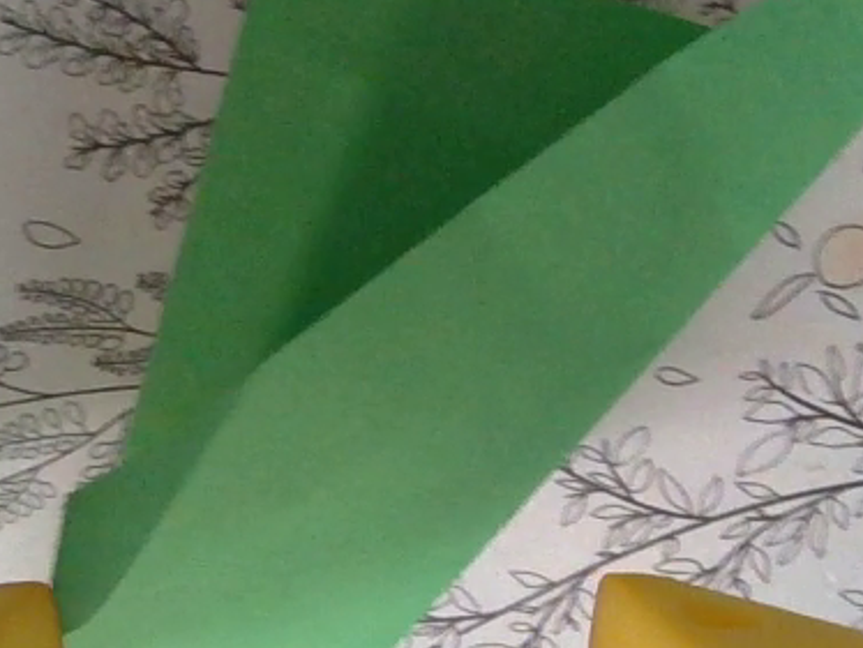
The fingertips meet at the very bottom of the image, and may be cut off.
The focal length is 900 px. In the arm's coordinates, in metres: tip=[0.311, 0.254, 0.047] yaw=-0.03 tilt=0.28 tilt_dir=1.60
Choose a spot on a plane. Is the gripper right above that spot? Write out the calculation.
Plane: at (451, 305)
Spot straight below the gripper: (330, 566)
Offset right in the picture: about 0.013 m
Offset up in the picture: about 0.032 m
Picture right, in the arm's axes = (cos(yaw), sin(yaw)) = (cos(-0.03), sin(-0.03)) = (1.000, -0.030)
Picture up, in the arm's axes = (-sin(yaw), cos(yaw)) = (0.030, 1.000)
Move = offset right * picture right + offset up * picture up = 0.013 * (1.000, -0.030) + 0.032 * (0.030, 1.000) = (0.014, 0.032) m
New position = tip + move = (0.311, 0.254) + (0.014, 0.032) = (0.325, 0.286) m
Length of the move = sqrt(0.014^2 + 0.032^2) = 0.035 m
Lined up (within 0.02 m)? 0.035 >= 0.02, so no
